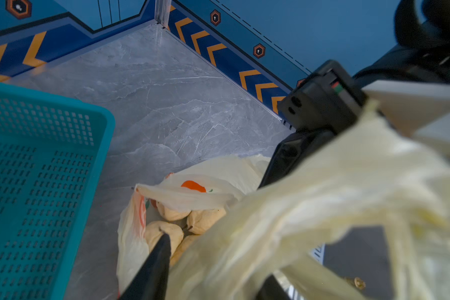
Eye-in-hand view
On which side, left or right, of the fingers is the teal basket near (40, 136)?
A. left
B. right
A. left
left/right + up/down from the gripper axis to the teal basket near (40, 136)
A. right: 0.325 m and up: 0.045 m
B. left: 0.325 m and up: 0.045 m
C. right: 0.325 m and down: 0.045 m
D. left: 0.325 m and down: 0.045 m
D. left: 0.325 m and down: 0.045 m
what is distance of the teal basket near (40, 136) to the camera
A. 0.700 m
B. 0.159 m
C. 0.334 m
C. 0.334 m
